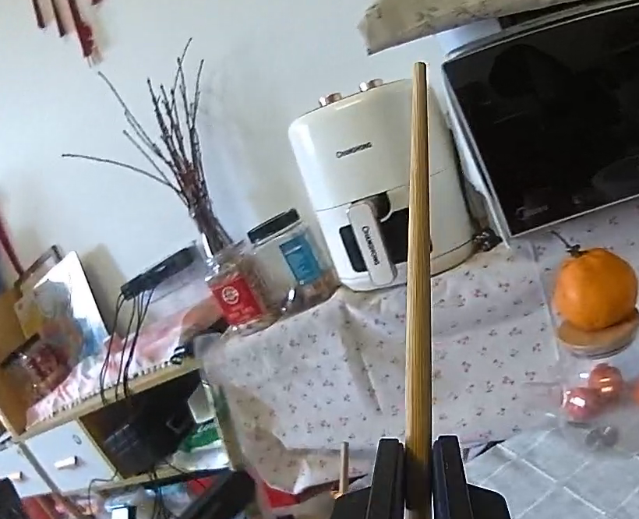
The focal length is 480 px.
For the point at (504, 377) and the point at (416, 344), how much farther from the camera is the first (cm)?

Around 53.3 cm, I think.

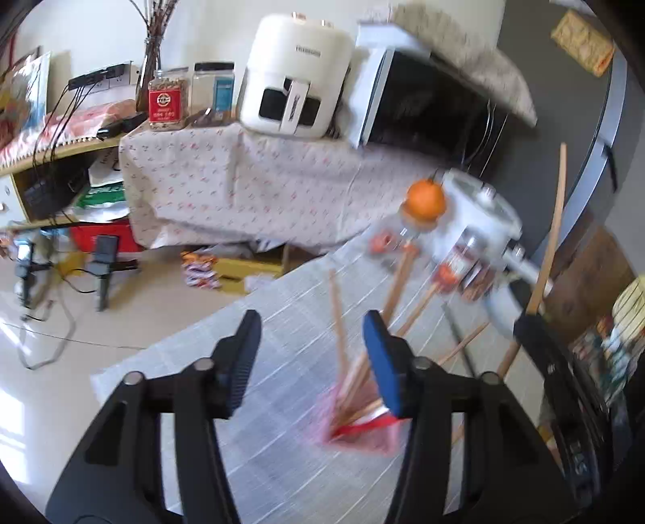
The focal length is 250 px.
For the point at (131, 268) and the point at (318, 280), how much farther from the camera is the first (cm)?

Around 15.6 cm, I think.

